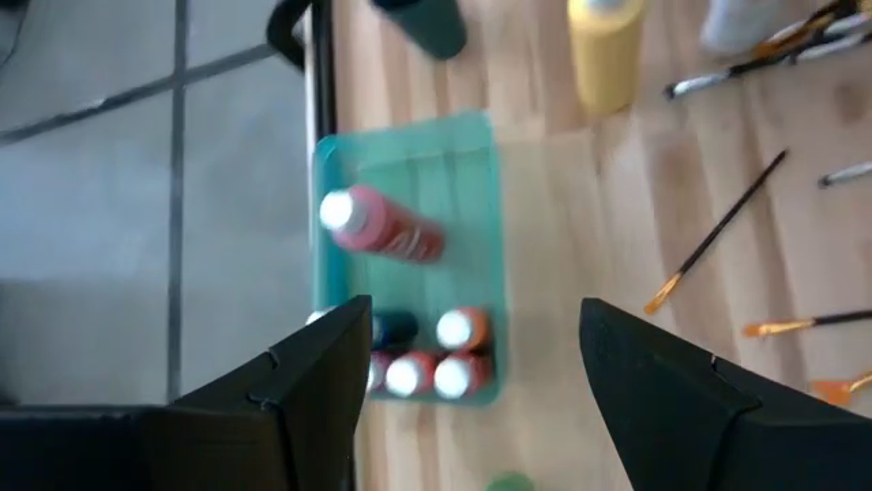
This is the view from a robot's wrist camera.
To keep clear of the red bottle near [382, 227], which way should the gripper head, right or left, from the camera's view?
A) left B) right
B
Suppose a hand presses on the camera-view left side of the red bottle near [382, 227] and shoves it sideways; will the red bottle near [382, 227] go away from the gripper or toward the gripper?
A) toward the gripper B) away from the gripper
A
